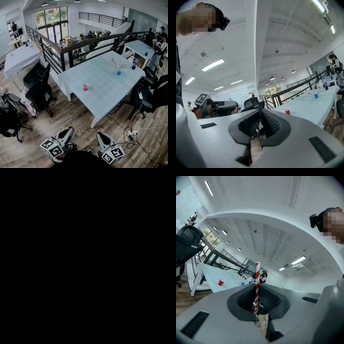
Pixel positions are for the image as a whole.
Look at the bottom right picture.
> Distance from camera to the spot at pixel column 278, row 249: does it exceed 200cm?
yes
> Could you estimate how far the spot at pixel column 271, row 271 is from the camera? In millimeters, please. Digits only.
6299
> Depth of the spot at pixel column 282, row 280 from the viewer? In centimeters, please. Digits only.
591.8
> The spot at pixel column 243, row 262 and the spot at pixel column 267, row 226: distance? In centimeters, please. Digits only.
506.0
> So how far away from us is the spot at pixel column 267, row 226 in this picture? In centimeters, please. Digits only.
269.1
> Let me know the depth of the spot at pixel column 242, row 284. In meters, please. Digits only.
1.008
